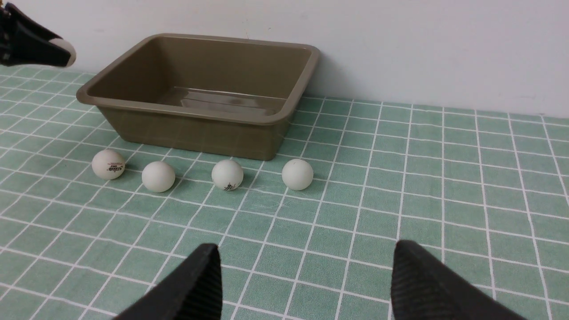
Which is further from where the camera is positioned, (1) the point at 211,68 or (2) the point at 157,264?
(1) the point at 211,68

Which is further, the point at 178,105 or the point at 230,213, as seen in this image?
the point at 178,105

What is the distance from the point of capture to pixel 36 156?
1.980 ft

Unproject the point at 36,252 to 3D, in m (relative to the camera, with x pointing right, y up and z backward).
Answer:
(-0.293, -0.098, -0.462)

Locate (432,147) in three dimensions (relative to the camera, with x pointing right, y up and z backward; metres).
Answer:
(0.200, 0.029, -0.580)

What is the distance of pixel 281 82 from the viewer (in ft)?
2.220

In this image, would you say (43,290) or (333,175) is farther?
(333,175)

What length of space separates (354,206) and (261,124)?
0.501ft

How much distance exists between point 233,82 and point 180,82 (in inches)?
4.04

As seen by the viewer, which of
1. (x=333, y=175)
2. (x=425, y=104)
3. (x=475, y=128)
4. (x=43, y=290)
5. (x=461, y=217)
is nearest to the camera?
(x=43, y=290)

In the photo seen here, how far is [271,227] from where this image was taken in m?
0.476

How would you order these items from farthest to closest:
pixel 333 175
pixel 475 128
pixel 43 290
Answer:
pixel 475 128, pixel 333 175, pixel 43 290

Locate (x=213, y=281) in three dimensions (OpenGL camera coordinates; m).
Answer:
(-0.021, -0.030, -0.107)

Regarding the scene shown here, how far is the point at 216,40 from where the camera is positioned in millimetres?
665

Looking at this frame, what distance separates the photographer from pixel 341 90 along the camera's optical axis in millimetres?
687

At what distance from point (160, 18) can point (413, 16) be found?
412 mm

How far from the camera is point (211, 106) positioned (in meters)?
0.685

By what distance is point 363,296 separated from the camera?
0.401 m

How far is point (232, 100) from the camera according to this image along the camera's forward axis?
2.282 ft

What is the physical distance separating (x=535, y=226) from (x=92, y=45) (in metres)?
0.775

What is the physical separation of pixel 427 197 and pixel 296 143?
0.202 meters

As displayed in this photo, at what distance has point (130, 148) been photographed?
60.7 cm

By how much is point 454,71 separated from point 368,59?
0.130m
